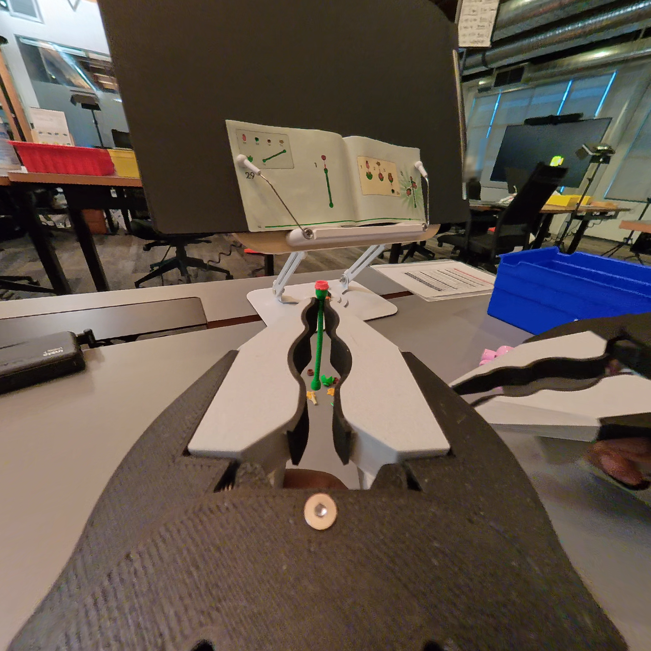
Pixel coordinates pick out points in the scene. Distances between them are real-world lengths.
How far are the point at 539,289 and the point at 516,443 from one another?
0.264 meters

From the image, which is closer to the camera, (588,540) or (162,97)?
(588,540)

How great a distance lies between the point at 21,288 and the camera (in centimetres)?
158.5

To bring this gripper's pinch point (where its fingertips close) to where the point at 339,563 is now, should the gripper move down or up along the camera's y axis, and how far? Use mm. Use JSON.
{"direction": "down", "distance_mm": 53}

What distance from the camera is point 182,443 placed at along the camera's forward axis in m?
0.066

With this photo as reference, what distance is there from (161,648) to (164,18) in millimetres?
367

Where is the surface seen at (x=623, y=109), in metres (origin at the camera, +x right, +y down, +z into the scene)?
(5.254, -3.823, 4.823)

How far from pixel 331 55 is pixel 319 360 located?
0.348m

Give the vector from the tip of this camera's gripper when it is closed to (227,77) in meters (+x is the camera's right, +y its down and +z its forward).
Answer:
(-0.091, -0.213, 0.099)

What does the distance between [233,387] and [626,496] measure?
1.017 feet

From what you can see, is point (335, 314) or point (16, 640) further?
point (335, 314)

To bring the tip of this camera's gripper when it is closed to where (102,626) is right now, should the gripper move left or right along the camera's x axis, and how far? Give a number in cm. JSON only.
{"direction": "left", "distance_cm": 3.1}

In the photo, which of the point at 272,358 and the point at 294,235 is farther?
the point at 294,235

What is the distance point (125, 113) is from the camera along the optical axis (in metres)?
0.217

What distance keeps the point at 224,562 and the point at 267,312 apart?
0.387 m

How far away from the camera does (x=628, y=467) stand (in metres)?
0.172

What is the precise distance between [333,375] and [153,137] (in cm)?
27.2

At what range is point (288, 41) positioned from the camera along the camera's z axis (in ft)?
0.907

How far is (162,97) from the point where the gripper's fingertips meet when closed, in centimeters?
23.5

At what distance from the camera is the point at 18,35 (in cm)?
362.2

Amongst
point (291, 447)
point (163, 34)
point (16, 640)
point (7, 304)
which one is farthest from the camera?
point (7, 304)

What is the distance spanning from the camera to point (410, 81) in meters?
0.367

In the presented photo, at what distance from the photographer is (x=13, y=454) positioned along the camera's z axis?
7.94 inches

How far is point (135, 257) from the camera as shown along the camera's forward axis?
264.2 centimetres

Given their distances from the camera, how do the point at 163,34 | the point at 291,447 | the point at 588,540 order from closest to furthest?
1. the point at 291,447
2. the point at 588,540
3. the point at 163,34

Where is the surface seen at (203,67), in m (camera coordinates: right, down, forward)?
(-0.108, -0.228, 0.241)

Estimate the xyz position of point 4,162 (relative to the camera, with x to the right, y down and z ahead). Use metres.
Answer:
(-1.426, -0.725, 1.215)
